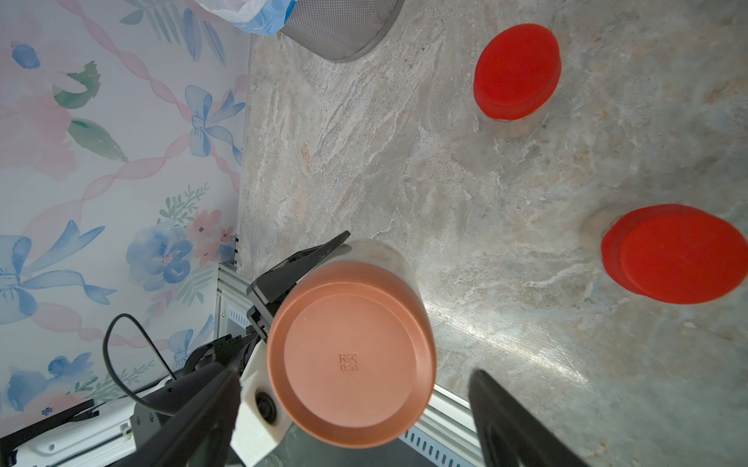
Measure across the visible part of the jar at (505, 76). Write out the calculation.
Real size ≈ 7.2 cm
Endpoints: (476, 66), (553, 92)
Apparent size = √((553 − 476)² + (92 − 66)²) = 81 px
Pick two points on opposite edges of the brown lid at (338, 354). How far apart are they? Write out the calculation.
Real size ≈ 7.7 cm
Endpoints: (268, 354), (434, 354)
Apparent size = 434 − 268 = 166 px
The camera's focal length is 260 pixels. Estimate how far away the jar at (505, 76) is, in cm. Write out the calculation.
Distance from the camera = focal length × real size ÷ apparent size = 260 × 7.2 ÷ 81 = 23.1 cm
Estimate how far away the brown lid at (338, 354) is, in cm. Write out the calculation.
Distance from the camera = focal length × real size ÷ apparent size = 260 × 7.7 ÷ 166 = 12.1 cm
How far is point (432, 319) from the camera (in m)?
0.427
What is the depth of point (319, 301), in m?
0.119
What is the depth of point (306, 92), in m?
0.527
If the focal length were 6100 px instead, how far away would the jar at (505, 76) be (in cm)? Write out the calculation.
Distance from the camera = focal length × real size ÷ apparent size = 6100 × 7.2 ÷ 81 = 542.2 cm
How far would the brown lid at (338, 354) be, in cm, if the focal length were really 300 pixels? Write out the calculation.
Distance from the camera = focal length × real size ÷ apparent size = 300 × 7.7 ÷ 166 = 13.9 cm
